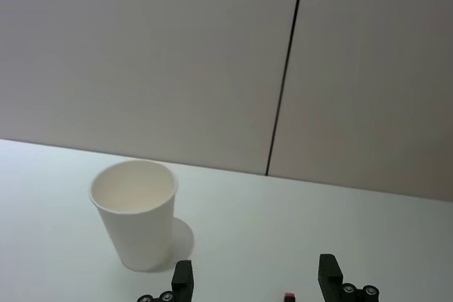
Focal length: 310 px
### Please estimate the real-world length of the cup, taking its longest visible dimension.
0.128 m

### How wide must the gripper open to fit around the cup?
0.078 m

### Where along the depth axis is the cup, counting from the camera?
0.368 m

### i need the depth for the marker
0.347 m

